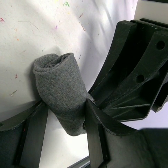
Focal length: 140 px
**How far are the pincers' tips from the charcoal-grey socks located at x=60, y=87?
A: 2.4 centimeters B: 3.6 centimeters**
B

